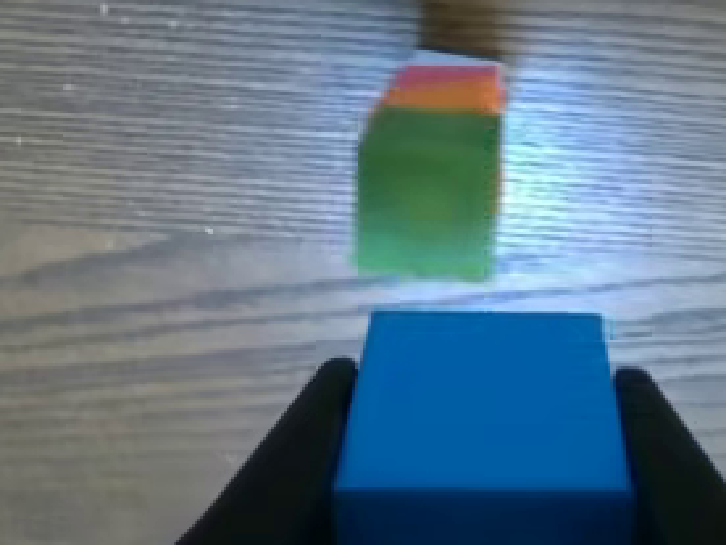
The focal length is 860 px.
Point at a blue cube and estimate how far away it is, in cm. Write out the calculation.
Location: (485, 459)
Edges: (340, 462), (624, 462)
Span in the image = 624 - 340 = 284 px
Actual span ≈ 2.4 cm
Distance = focal length · actual span / span in the image = 860 · 2.4 / 284 = 7.3 cm
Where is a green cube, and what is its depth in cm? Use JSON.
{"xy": [430, 196], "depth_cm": 17.4}
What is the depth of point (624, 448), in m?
0.075
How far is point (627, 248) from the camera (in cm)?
26.6
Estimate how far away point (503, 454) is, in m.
0.074
